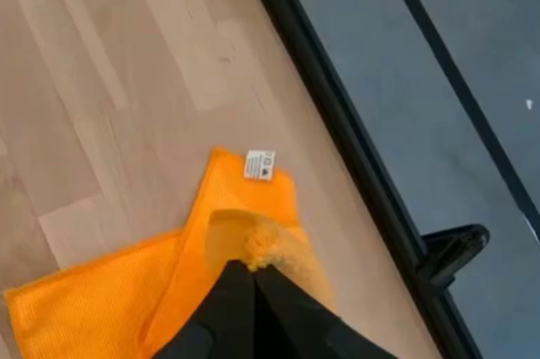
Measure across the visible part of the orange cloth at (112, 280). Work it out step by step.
Physical span ≈ 20.5 cm
Edge pixels: (10, 315), (297, 219)
Span in the image = √((297 - 10)² + (315 - 219)²) = 303 px
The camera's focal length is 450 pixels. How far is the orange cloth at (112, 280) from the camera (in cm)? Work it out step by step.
Distance from the camera = focal length × physical span / span in the image = 450 × 20.5 / 303 = 30.4 cm
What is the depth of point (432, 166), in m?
1.463
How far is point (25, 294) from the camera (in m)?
0.272
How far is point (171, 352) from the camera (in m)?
0.065
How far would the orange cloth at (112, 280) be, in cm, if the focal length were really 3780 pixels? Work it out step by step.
Distance from the camera = focal length × physical span / span in the image = 3780 × 20.5 / 303 = 255.7 cm
